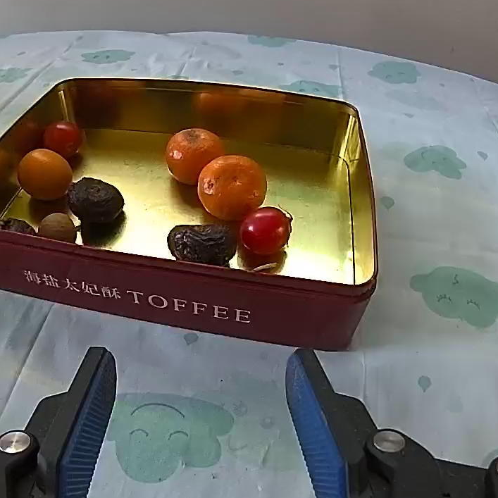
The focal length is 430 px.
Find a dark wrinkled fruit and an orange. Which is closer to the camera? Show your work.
Dark wrinkled fruit: pixel (211, 244), depth ≈ 22.9 cm
Orange: pixel (231, 184), depth ≈ 25.7 cm
Compare the depths: 22.9 < 25.7
Closer: dark wrinkled fruit
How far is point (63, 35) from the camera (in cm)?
53.8
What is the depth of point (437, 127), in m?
0.367
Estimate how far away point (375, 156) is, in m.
0.330
